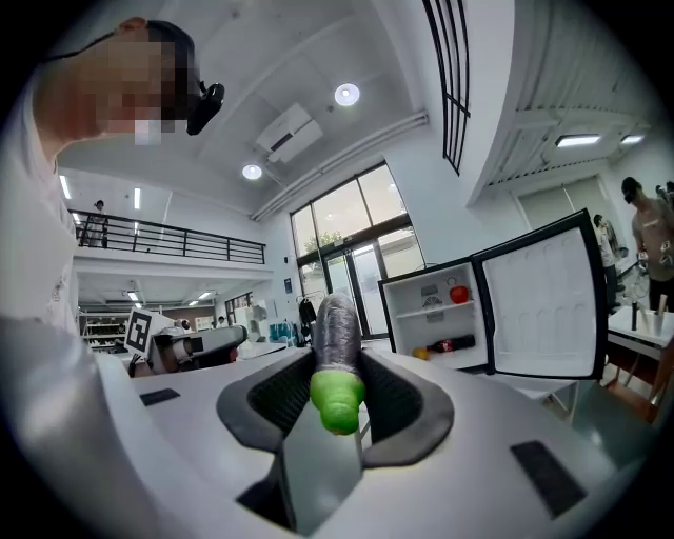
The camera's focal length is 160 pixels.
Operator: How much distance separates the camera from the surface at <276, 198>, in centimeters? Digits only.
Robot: 458.1
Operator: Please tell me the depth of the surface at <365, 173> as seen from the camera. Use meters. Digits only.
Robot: 4.018
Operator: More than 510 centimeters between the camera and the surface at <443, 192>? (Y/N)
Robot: N
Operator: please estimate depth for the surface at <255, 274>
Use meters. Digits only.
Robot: 4.759
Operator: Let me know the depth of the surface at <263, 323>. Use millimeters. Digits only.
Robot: 4735
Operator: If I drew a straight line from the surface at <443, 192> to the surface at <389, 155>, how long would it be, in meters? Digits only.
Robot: 1.692
